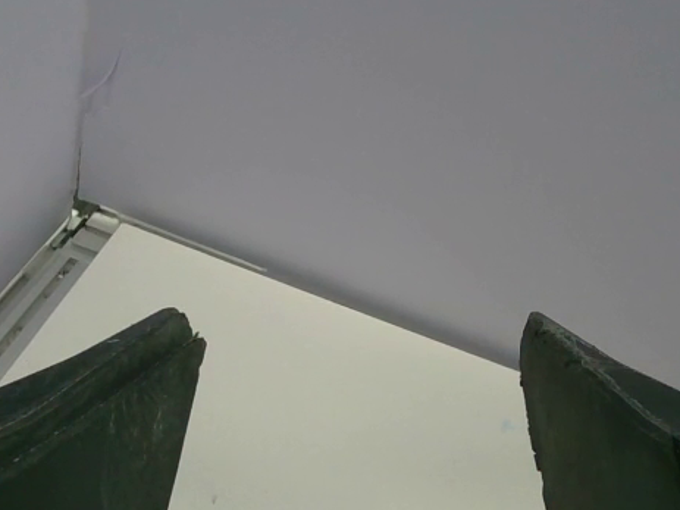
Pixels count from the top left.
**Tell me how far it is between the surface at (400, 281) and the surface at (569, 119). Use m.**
About 0.248 m apart.

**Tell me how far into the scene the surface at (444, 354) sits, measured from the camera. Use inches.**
Its depth is about 26.7 in.

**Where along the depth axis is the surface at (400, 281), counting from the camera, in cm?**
That's 67.8 cm.

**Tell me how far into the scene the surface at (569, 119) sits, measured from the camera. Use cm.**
Depth: 51.6 cm.

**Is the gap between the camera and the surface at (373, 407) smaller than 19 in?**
no

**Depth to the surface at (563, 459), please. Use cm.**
Around 10.8 cm.

